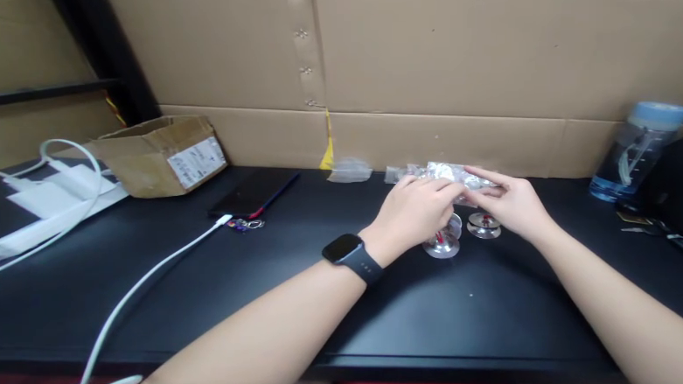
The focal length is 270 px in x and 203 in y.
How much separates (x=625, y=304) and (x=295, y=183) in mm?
526

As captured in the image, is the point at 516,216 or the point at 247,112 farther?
the point at 247,112

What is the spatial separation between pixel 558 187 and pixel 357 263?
1.577 feet

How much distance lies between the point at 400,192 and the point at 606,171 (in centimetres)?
43.8

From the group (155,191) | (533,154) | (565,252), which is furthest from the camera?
(155,191)

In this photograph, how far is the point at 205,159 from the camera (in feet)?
1.972

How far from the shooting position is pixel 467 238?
1.367ft

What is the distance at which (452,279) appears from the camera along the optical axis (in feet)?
1.172

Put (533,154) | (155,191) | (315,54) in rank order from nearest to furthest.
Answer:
1. (315,54)
2. (533,154)
3. (155,191)

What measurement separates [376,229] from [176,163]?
1.284 feet

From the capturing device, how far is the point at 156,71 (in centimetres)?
54.3

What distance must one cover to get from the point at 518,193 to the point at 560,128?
271 millimetres

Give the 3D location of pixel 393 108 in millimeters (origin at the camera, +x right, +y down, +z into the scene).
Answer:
(91, -204, 486)

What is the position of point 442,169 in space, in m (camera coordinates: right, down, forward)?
(0.158, -0.043, 0.419)

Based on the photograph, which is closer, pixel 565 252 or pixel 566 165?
pixel 565 252

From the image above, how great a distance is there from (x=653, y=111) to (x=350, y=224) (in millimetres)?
541

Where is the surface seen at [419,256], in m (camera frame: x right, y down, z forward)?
(0.108, 0.115, 0.395)

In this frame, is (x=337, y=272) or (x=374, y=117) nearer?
(x=337, y=272)

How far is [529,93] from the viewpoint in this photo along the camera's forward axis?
394 mm

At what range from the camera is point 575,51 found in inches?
12.67

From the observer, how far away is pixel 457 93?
1.417ft

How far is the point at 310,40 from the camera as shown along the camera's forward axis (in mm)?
417

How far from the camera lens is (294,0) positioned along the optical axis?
373mm
